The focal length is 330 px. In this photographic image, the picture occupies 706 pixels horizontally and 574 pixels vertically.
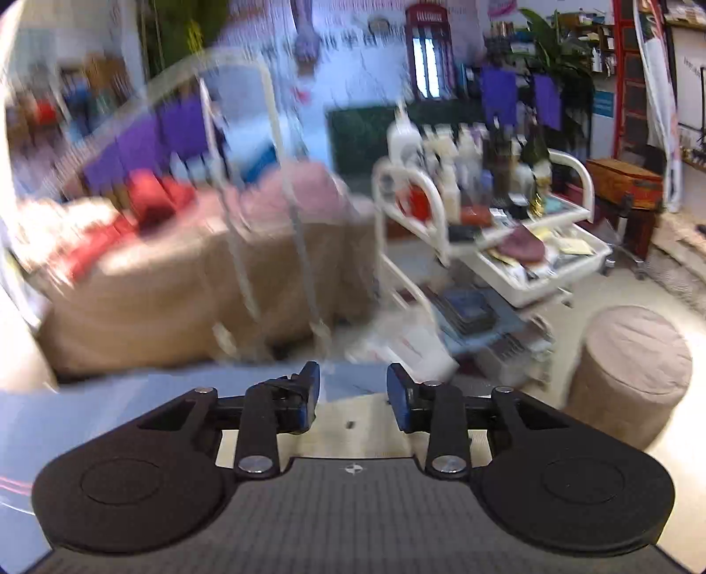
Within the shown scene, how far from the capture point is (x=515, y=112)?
1880mm

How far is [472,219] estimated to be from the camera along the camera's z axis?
2.144 feet

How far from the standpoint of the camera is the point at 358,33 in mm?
2700

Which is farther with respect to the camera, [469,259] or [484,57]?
[484,57]

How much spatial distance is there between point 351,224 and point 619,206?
1.45 m

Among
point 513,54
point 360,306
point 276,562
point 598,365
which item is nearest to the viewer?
point 276,562

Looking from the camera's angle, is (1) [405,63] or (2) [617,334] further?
(1) [405,63]

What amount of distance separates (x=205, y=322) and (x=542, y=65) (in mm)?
3164

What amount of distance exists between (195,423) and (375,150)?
3.28 m

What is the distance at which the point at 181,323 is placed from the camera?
105.9 centimetres

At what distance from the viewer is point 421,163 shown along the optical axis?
0.70m

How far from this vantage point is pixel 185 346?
3.622ft

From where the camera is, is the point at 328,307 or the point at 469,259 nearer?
the point at 469,259

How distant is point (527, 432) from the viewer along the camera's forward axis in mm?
63

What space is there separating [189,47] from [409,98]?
2402 millimetres

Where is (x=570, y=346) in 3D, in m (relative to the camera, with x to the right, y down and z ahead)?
(0.863, 0.210, 1.131)

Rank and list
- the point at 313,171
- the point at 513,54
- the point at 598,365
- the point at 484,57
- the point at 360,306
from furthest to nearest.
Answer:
1. the point at 484,57
2. the point at 513,54
3. the point at 360,306
4. the point at 313,171
5. the point at 598,365

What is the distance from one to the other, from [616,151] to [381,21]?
2.67 metres

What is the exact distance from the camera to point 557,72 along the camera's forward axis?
188.3 centimetres

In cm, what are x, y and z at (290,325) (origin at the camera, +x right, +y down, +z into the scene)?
(-24.3, 11.3, 118.2)

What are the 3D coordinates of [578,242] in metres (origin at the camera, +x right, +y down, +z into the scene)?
(0.499, -0.117, 0.620)

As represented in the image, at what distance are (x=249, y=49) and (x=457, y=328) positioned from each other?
353.5cm

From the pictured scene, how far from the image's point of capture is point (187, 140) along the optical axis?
1629mm
